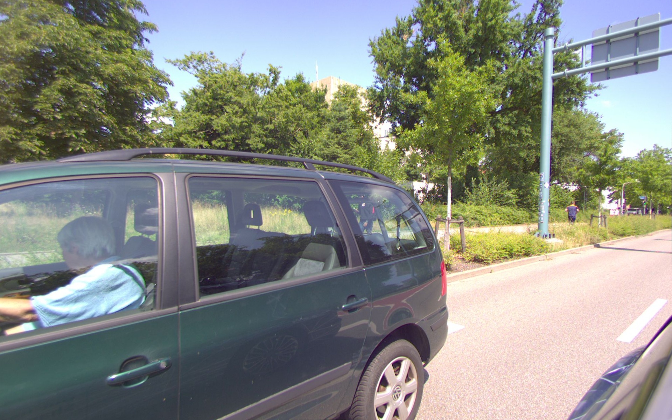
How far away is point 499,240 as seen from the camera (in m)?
9.46

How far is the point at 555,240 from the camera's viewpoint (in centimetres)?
1215

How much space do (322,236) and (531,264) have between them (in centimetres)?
769

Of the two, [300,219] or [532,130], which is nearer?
[300,219]

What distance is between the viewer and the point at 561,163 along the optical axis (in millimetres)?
32849

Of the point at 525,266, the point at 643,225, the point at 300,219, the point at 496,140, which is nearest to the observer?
the point at 300,219

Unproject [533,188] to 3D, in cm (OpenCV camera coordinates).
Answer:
(1577, -134, 2712)

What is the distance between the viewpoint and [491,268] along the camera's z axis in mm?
8183

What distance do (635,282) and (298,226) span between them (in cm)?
807

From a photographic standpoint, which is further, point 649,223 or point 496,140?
point 496,140

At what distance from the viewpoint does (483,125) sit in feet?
77.3

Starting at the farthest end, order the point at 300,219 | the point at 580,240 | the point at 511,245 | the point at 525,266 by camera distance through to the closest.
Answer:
the point at 580,240, the point at 511,245, the point at 525,266, the point at 300,219

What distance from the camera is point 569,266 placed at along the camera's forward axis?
8.96 metres

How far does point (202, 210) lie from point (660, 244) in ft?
64.1

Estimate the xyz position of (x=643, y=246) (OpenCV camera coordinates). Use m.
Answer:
(12.37, 1.55, 13.77)

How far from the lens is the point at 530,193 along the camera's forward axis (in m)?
26.1

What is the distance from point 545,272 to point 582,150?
116 ft

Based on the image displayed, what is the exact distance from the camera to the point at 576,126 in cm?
3227

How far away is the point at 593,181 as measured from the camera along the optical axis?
57.7ft

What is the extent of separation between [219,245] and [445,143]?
747cm

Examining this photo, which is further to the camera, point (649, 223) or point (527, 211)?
point (527, 211)

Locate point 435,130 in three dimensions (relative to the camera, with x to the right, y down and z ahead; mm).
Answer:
(2577, -1796, 8574)

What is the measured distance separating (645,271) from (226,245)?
32.7 ft
